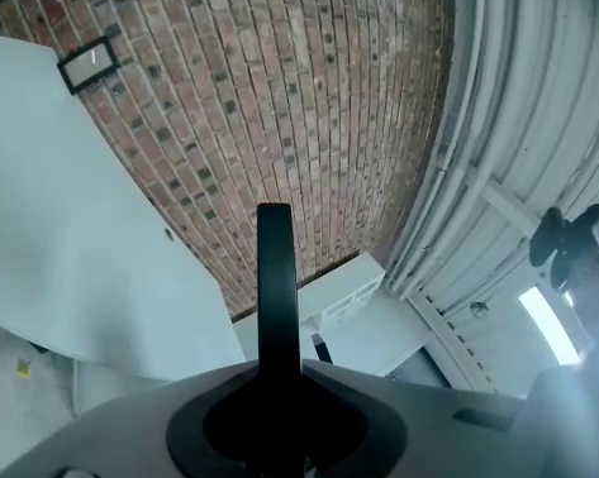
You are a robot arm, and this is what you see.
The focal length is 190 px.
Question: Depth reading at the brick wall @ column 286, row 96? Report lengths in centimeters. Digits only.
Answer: 53.1

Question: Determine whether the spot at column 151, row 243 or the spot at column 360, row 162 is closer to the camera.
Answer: spot at column 151, row 243

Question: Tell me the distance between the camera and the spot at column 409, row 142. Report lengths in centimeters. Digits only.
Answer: 96.6

